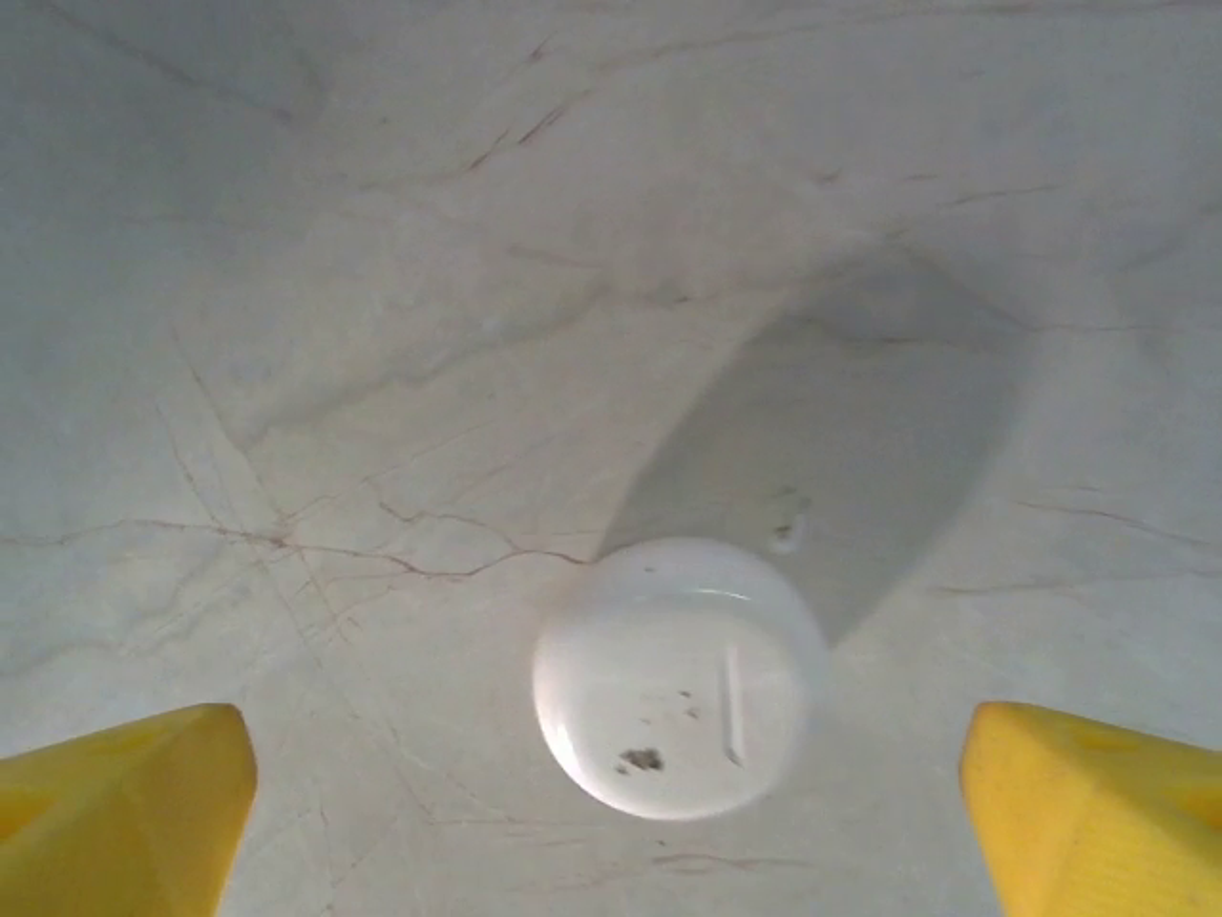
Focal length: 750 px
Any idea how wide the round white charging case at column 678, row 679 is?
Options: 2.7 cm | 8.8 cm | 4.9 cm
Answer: 4.9 cm
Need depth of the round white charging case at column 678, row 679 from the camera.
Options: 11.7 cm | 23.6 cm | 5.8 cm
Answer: 11.7 cm
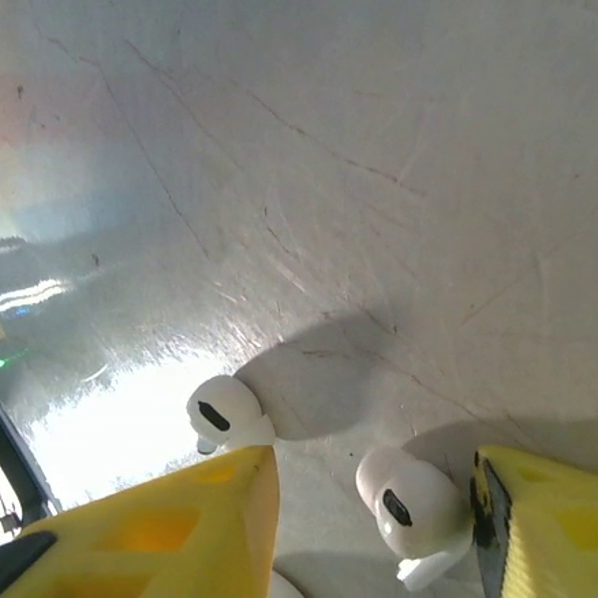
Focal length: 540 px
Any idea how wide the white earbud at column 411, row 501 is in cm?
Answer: 1.5 cm.
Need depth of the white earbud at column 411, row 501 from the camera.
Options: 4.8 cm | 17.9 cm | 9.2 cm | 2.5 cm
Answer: 9.2 cm
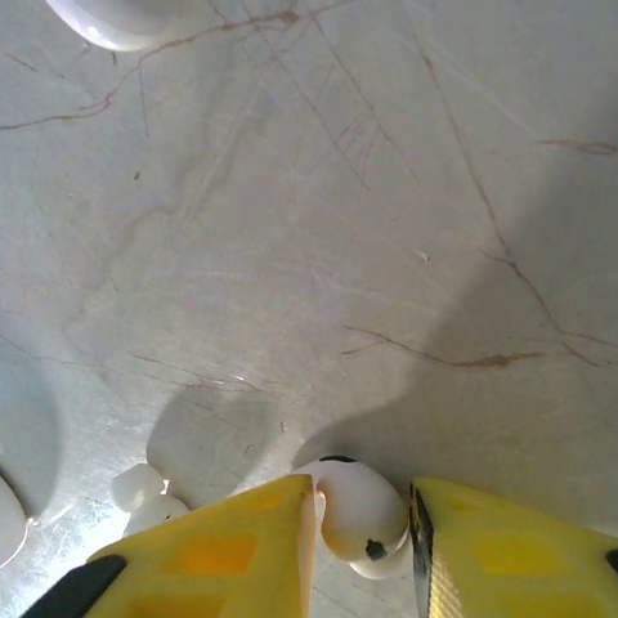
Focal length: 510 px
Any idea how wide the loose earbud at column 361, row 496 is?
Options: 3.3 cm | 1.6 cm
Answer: 1.6 cm
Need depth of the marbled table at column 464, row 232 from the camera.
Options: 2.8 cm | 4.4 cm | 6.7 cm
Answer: 6.7 cm
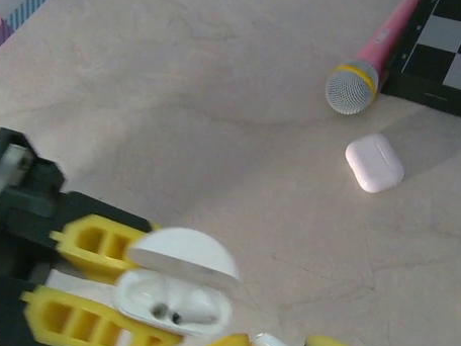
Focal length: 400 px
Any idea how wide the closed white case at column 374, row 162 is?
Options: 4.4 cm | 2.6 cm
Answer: 4.4 cm
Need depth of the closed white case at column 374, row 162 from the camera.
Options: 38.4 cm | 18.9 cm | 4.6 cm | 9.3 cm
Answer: 38.4 cm
